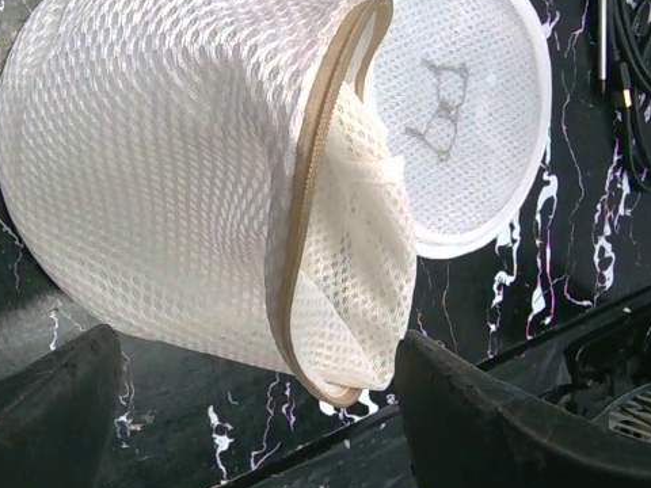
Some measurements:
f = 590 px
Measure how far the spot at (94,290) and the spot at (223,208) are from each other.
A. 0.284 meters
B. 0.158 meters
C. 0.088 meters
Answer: C. 0.088 meters
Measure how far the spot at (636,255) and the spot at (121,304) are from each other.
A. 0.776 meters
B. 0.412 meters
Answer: B. 0.412 meters
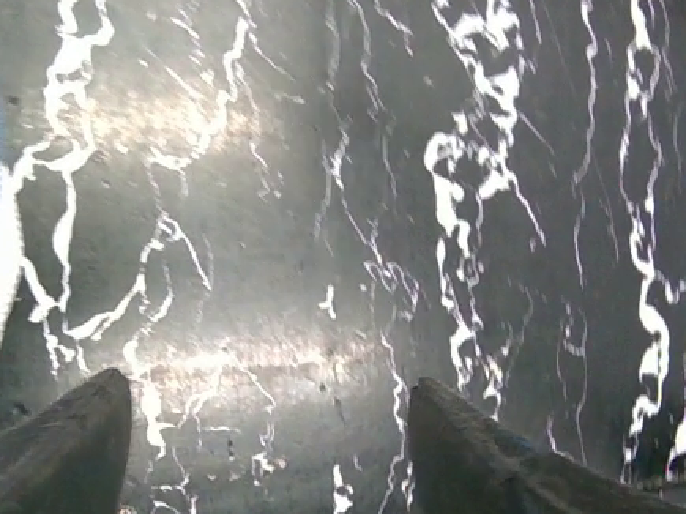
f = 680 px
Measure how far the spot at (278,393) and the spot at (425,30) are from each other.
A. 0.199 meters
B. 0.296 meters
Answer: A. 0.199 meters
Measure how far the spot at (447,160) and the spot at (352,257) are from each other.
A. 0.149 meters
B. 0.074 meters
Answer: B. 0.074 meters
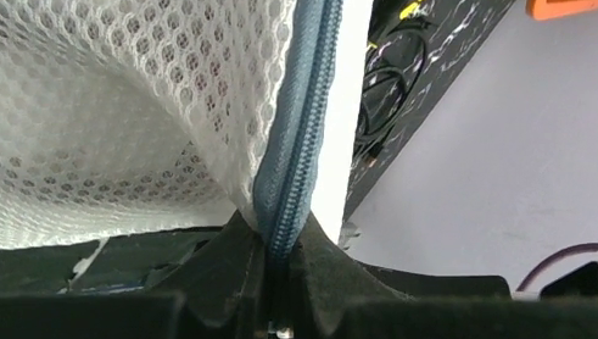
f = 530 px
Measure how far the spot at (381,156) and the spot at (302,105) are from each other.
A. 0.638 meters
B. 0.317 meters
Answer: A. 0.638 meters
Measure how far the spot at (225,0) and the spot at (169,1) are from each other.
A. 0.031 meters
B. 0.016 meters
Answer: B. 0.016 meters
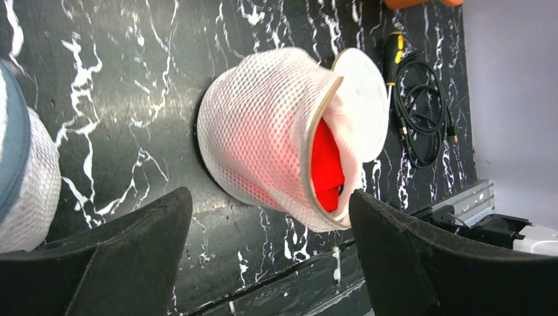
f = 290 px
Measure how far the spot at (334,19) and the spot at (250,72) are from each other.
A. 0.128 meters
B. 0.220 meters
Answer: B. 0.220 meters
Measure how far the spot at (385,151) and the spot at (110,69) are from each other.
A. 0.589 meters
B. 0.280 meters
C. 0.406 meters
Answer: C. 0.406 meters
